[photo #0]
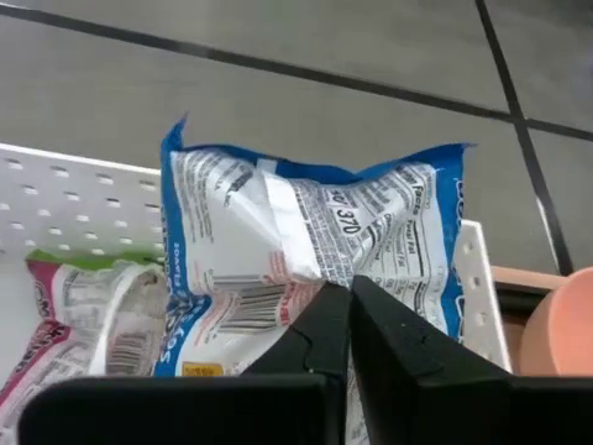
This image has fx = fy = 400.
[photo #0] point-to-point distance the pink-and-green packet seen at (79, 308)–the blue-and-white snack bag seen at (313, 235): 16.9 cm.
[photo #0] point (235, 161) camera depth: 11.6 cm.
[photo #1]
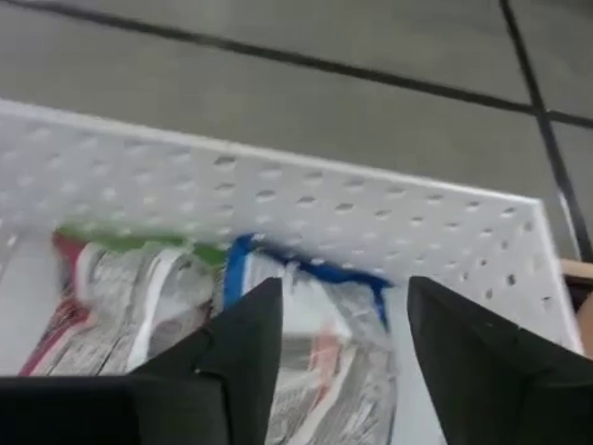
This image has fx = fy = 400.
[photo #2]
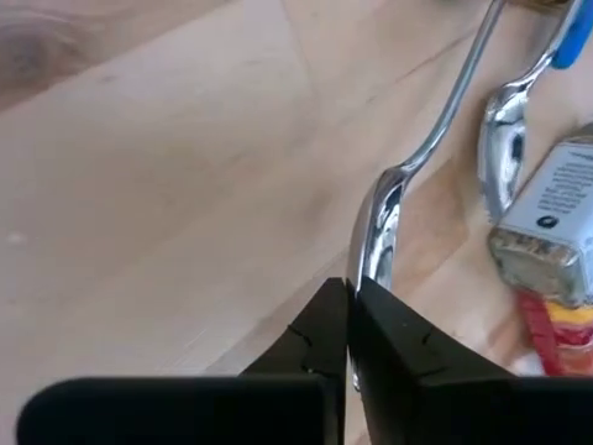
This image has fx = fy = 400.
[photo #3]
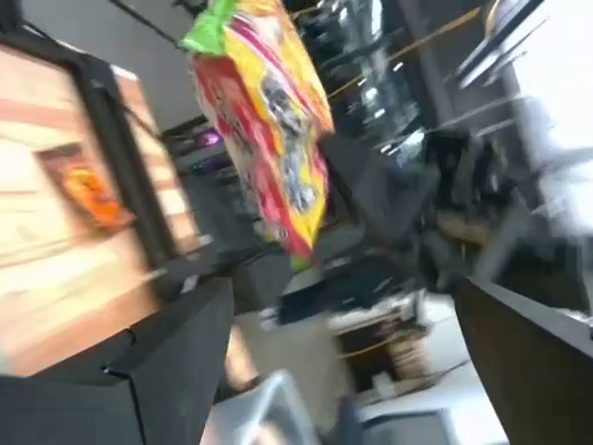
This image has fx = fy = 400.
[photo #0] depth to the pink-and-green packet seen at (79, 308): 22.0 cm.
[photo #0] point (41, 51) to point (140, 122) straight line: 54.7 cm.
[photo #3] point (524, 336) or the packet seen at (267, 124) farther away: The packet seen at (267, 124).
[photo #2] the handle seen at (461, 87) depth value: 15.5 cm.
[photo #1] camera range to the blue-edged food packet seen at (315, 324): 20.5 cm.
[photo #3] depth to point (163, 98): 305.4 cm.
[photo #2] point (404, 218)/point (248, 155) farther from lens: Point (404, 218).
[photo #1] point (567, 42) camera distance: 232.2 cm.
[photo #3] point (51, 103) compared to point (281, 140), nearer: Point (281, 140).
